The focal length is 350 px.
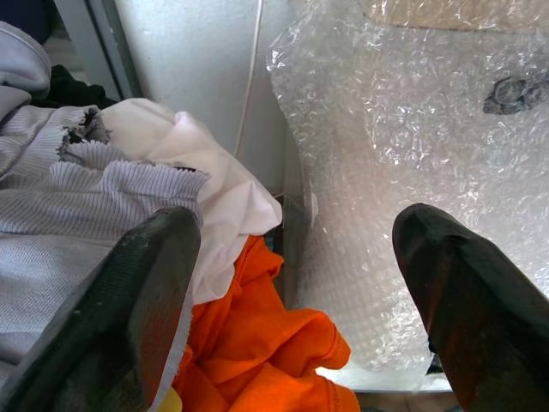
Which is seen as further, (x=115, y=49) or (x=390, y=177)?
(x=115, y=49)

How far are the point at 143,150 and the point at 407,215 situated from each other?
17.4 centimetres

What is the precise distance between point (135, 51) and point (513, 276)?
82.7 centimetres

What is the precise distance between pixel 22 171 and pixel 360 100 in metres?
0.17

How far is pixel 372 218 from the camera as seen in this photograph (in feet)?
0.74

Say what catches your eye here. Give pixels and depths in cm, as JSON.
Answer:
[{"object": "white cloth", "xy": [215, 207], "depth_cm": 22.5}, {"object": "orange cloth", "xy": [258, 361], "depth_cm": 18.9}]

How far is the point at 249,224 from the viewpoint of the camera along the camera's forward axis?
10.06 inches

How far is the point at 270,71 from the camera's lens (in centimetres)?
20.8

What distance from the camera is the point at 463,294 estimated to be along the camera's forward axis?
6.9 centimetres

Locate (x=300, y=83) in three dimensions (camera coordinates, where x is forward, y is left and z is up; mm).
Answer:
(202, -13, 69)

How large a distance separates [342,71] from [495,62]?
68mm

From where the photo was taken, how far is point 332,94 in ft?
0.63

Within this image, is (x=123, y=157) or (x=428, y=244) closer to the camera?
(x=428, y=244)

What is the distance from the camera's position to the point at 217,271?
0.741 ft

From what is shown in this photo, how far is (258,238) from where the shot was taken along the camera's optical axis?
0.906ft

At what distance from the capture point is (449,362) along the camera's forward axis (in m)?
0.08

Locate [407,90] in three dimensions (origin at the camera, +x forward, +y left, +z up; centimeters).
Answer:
(16.4, -6.1, 5.3)

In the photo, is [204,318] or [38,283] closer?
[38,283]
